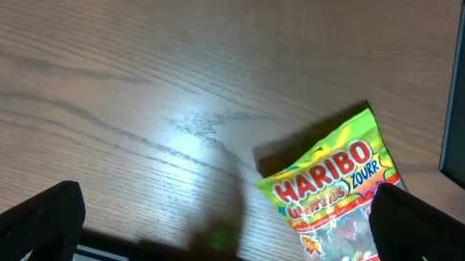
Query: Which side would I find the Haribo bag at 321,192 on relative to my fingers, left or right?
Result: right
Query: Report the distance the Haribo bag at 321,192 lies ahead of the fingertips along the gripper's heading.
Result: 17.4 cm
